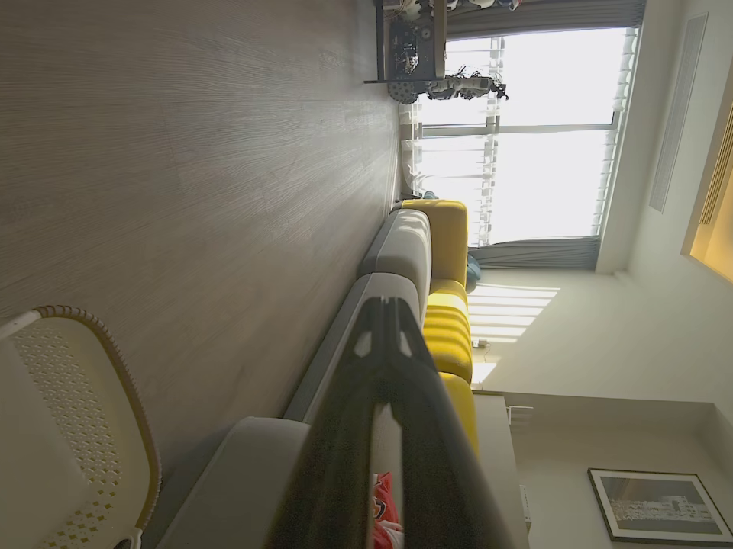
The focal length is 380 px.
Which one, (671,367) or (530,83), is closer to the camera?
(671,367)

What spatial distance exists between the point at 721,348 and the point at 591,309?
0.996 m

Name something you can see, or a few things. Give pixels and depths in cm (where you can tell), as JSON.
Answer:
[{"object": "basket", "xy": [100, 427], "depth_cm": 44.7}, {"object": "long sofa", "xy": [398, 252], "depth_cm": 214.5}, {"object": "bright window", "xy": [534, 152]}]

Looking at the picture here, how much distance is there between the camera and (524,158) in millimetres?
3853

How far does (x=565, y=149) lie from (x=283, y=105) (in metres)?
3.612

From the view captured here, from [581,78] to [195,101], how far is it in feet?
13.225

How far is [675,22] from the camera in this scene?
3070 millimetres

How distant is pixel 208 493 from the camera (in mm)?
594

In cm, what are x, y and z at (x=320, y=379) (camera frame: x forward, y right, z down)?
(122.4, -14.8, 33.7)

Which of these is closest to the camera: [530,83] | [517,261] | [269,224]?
[269,224]

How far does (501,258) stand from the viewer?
4.236 m

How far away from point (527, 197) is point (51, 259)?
4215 millimetres

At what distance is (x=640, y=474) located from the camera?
2131 millimetres

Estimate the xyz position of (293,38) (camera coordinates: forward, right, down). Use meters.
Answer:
(1.207, -0.239, -0.776)

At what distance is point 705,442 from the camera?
2.323 m

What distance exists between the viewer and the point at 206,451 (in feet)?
2.280

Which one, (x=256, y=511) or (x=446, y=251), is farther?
(x=446, y=251)

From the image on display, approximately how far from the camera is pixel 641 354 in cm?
274.0
